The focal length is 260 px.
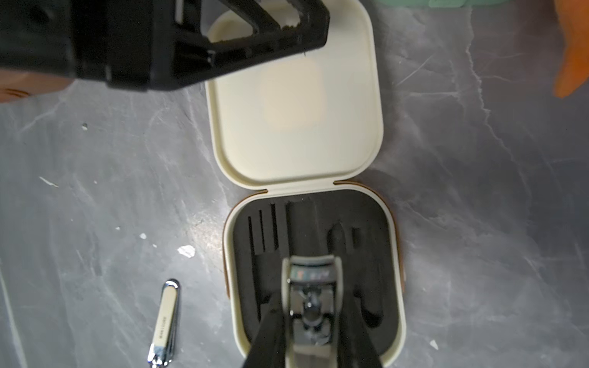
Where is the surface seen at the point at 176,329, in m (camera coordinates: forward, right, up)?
(0.199, -0.086, -0.098)

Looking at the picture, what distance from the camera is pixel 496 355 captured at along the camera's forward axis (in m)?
0.168

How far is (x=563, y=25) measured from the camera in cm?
11.2

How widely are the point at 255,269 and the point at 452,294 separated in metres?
0.126

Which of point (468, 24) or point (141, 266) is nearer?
point (468, 24)

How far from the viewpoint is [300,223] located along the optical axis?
0.549 ft

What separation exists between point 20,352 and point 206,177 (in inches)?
8.16

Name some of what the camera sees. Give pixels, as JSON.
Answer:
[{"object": "cream-and-metal nail clipper", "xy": [309, 295]}]

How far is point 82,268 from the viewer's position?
208mm

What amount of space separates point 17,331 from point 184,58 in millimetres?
282

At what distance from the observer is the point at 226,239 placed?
0.553 ft

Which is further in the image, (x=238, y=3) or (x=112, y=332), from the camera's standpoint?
(x=112, y=332)

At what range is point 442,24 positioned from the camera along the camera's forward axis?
0.511 ft

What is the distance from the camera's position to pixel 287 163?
16.5cm

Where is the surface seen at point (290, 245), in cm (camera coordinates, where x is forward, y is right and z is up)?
(16.8, -0.2, -3.6)

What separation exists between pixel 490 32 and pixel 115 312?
318mm

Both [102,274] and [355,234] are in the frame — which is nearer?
[355,234]

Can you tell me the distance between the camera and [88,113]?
0.651 ft
